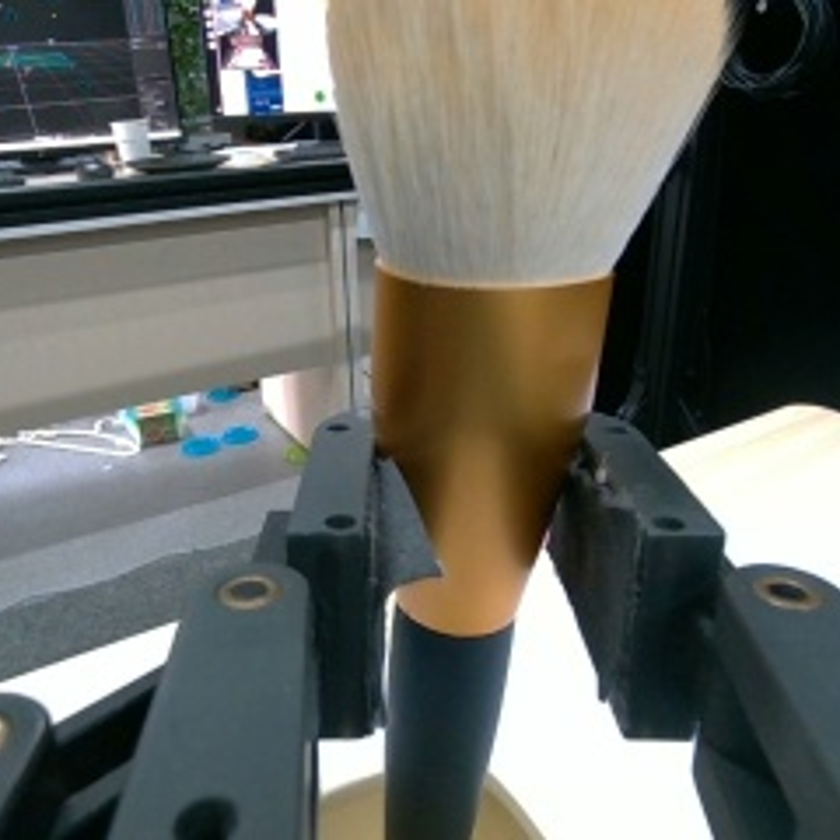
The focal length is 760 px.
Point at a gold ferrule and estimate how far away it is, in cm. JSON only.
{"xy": [488, 348], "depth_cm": 8.6}
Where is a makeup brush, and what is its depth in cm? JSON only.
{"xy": [519, 103], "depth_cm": 7.4}
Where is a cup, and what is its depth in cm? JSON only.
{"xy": [127, 131], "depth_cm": 149.2}
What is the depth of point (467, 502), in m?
0.095
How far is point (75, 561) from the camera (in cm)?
156.1
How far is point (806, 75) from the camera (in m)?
1.113
